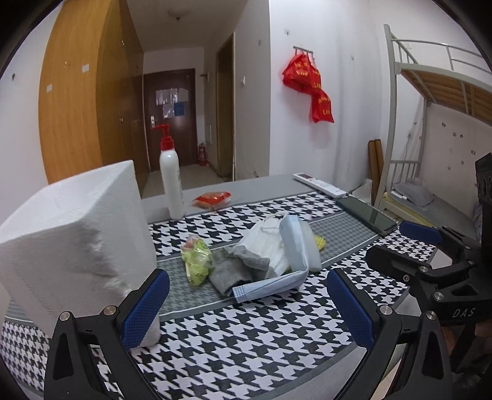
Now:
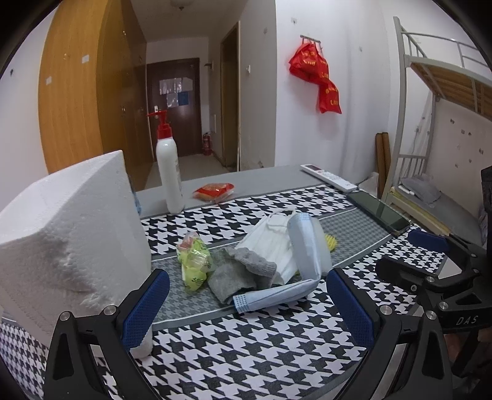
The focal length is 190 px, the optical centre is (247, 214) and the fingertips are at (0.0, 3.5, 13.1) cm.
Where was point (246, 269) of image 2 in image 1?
[243, 264]
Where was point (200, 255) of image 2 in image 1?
[203, 253]
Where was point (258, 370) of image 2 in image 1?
[256, 353]
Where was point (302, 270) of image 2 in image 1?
[293, 265]
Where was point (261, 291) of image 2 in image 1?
[257, 282]
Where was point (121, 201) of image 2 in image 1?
[133, 206]
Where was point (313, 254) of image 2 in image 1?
[301, 250]
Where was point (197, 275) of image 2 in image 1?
[200, 271]
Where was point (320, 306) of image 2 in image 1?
[311, 297]
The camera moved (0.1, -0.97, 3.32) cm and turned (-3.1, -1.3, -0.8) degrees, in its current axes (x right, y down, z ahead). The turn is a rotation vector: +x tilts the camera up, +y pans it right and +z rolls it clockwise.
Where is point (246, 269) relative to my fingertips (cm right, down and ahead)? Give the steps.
Same point in image 1: (243, 264)
Lens distortion: small
Corrected for the turn = (243, 264) rotated by (3.1, 1.3, 0.8) degrees = (247, 253)
Disparity in y = 253 - 269 = -16 px
Pixels from centre = 253 - 214 = 39 px
Depth = (focal length * move down - pixels from centre * move ahead) / disparity = (190 * (-0.97) - 39 * 3.32) / (-16) = (-184.3 - 129.48) / (-16) = -313.78 / (-16) = 19.6 cm
Right of the camera ~ -0.1 cm
Down from the camera ~ 5.9 cm
From the fingertips = (right, down, depth) - fingertips = (-0.1, 5.9, 19.6) - (0.0, 3.5, 13.1) = (-0.1, 2.4, 6.5) cm
Is that point where the fingertips would close? no
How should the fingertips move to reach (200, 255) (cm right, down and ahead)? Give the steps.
Same point in image 1: (203, 253)
Lens distortion: small
Corrected for the turn = (203, 253) rotated by (3.1, 1.3, 0.8) degrees = (207, 242)
Disparity in y = 242 - 255 = -13 px
Pixels from centre = 242 - 214 = 28 px
Depth = (focal length * move down - pixels from centre * move ahead) / disparity = (190 * (-0.97) - 28 * 3.32) / (-13) = (-184.3 - 92.96) / (-13) = -277.26 / (-13) = 21.3 cm
Right of the camera ~ -5.5 cm
Down from the camera ~ 4.8 cm
From the fingertips = (right, down, depth) - fingertips = (-5.5, 4.8, 21.3) - (0.0, 3.5, 13.1) = (-5.5, 1.3, 8.2) cm
Is that point where the fingertips would close? no
